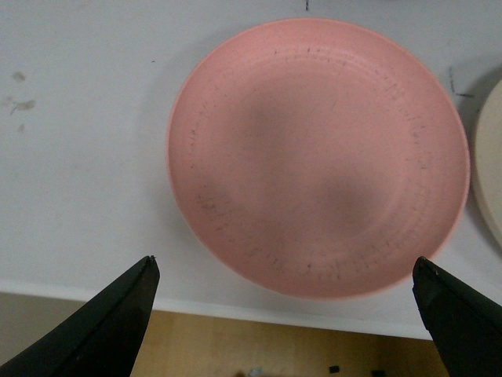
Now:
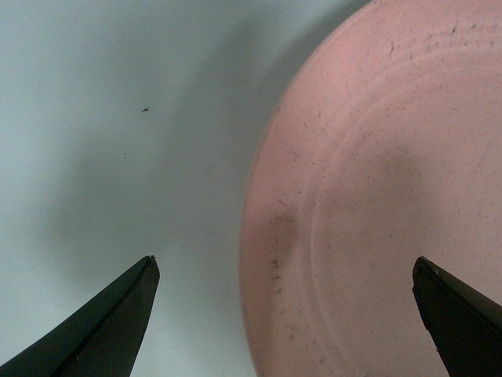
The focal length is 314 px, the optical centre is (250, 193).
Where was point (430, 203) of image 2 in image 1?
[280, 124]
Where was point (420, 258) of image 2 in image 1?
on the gripper
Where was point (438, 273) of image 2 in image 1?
on the gripper
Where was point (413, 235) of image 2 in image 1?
[268, 137]
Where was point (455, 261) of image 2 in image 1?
[288, 154]
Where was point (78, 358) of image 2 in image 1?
on the gripper
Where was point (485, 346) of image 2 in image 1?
on the gripper
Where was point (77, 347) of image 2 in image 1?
on the gripper
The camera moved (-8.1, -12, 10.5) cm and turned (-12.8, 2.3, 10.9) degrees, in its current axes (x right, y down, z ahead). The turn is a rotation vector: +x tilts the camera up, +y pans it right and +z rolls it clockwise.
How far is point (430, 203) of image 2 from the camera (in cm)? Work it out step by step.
Match in image 1: (280, 124)
Lens distortion: small
With the camera's turn undone = (280, 124) rotated by (12.8, -2.3, -10.9) degrees = (248, 42)
Parallax in x = 248 - 430 = -182 px
Pixels from centre = 248 - 250 = -2 px
Depth = (focal length * move right - pixels from centre * move ahead) / parallax = (314 * (-8.1) - (-2) * 10.5) / (-182) = (-2543.4 - (-21)) / (-182) = -2522.4 / (-182) = 13.9 cm
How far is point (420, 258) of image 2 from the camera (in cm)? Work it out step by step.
Match in image 1: it moves with the camera, so can't triangulate
Depth ≈ 9.7 cm
